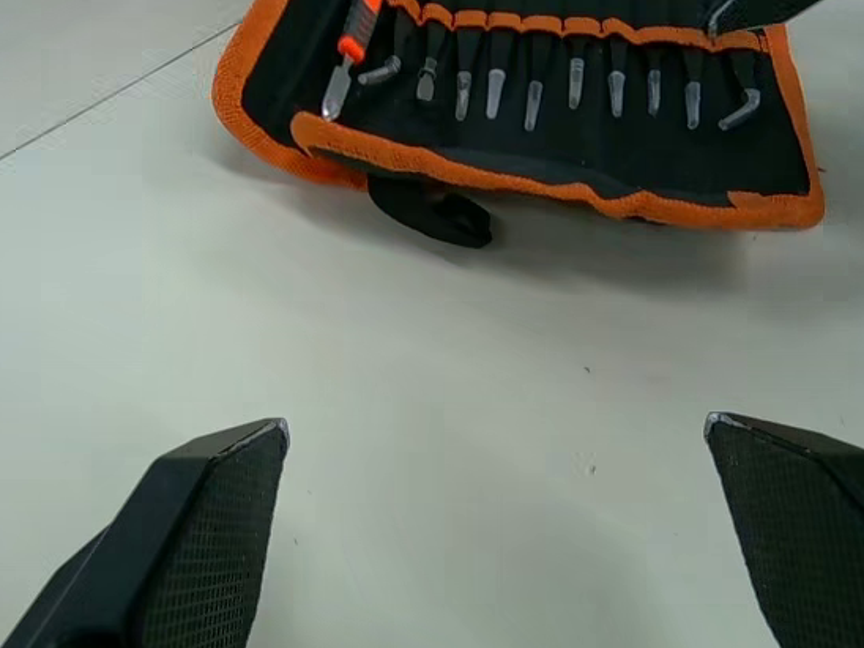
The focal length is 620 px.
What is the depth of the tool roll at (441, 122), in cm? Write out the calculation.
Actual span ≈ 20.7 cm
Opposite edges: (224, 122), (806, 122)
Apparent span = 806 - 224 = 582 px
Depth = focal length × actual span / apparent span = 620 × 20.7 / 582 = 22.1 cm
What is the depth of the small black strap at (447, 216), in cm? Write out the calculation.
Actual span ≈ 4.4 cm
Opposite edges: (368, 187), (490, 233)
Apparent span = √((490 - 368)² + (233 - 187)²) = 130 px
Depth = focal length × actual span / apparent span = 620 × 4.4 / 130 = 21.0 cm
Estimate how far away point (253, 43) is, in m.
0.218
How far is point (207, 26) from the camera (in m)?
0.286
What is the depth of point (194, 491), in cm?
6.8
